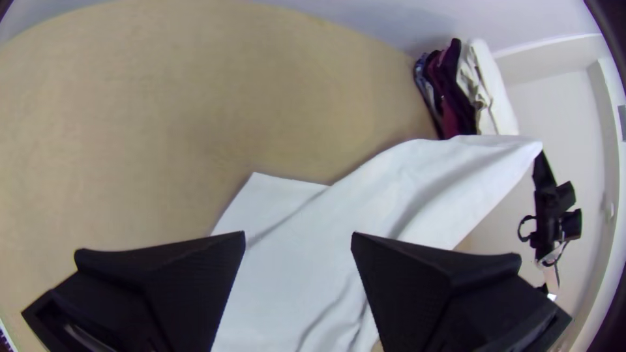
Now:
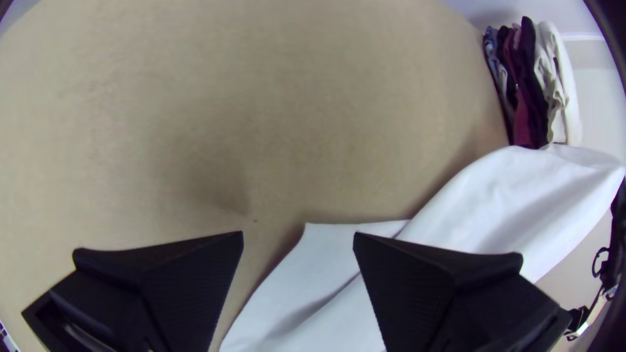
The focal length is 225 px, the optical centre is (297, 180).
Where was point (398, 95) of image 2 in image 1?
[321, 101]
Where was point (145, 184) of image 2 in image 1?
[158, 138]
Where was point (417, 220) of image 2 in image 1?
[336, 187]
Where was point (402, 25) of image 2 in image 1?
[330, 55]
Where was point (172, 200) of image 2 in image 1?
[173, 148]
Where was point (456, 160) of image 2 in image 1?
[377, 151]
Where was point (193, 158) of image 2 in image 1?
[189, 125]
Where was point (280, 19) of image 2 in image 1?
[245, 53]
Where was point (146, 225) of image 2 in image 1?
[154, 162]
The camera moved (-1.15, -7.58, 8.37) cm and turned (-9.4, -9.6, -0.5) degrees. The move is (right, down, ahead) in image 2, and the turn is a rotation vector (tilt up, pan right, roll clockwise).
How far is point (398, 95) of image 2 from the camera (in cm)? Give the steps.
Same point in image 1: (321, 101)
Lens distortion: too large to triangulate
Depth by eye: about 18.2 cm
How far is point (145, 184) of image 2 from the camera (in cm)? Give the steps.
Same point in image 1: (158, 138)
Lens distortion: too large to triangulate
Depth by eye: about 11.2 cm
